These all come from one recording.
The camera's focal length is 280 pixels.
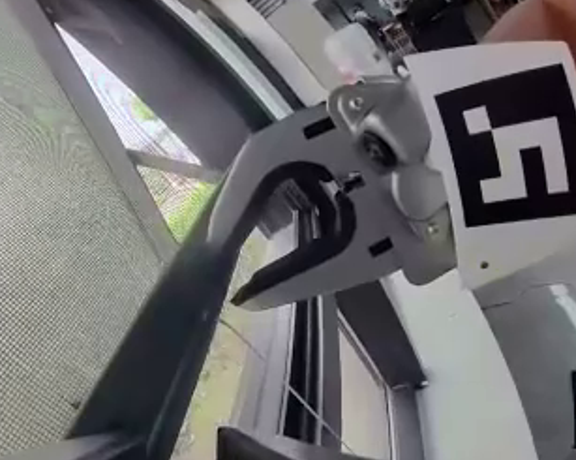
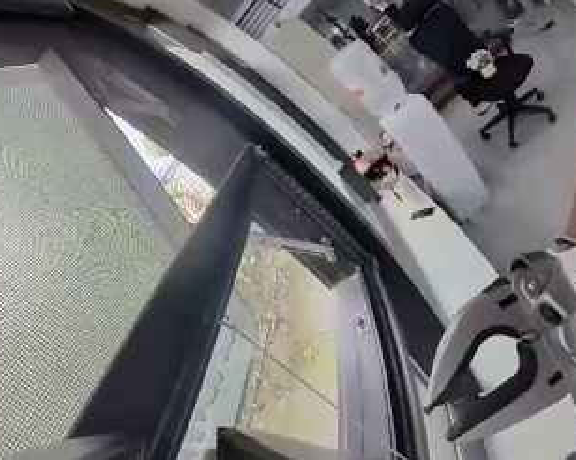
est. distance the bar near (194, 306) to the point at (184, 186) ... 50.5 cm
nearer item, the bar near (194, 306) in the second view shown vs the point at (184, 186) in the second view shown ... the bar near (194, 306) in the second view shown
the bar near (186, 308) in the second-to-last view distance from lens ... 13.6 cm
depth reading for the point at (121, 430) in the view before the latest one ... 8.2 cm
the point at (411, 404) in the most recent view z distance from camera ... 31.7 cm
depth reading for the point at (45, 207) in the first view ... 32.9 cm
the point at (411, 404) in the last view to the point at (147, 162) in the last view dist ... 59.5 cm
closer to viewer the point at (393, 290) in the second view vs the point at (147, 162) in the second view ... the point at (147, 162) in the second view
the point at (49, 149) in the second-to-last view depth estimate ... 36.4 cm
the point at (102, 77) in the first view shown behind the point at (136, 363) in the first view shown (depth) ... 36.0 cm
